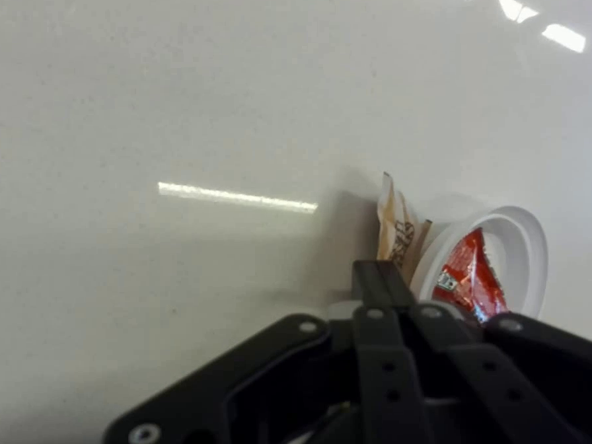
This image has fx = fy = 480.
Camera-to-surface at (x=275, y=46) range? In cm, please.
approximately 16.5 centimeters
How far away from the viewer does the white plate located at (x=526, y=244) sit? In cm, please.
approximately 22.8 centimeters
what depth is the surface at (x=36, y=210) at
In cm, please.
approximately 13.7 centimeters
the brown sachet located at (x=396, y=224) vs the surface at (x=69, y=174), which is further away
the brown sachet located at (x=396, y=224)
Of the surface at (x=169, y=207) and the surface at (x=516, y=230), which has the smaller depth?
the surface at (x=169, y=207)
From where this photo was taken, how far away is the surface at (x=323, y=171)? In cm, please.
approximately 18.2 centimeters
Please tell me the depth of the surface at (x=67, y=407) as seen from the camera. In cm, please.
approximately 14.9 centimeters
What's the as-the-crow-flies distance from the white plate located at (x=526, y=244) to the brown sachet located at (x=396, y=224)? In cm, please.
approximately 7.8 centimeters
